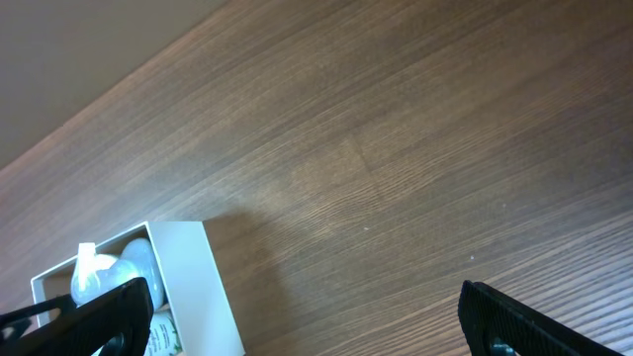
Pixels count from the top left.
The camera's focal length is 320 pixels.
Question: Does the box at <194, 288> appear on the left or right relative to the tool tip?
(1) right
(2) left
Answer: 2

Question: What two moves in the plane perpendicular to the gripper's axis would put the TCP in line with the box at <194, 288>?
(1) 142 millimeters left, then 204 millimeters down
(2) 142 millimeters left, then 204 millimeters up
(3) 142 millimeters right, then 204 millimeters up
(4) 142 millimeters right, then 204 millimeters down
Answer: 1

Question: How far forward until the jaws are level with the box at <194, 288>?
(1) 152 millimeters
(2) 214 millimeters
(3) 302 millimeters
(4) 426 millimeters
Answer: 2

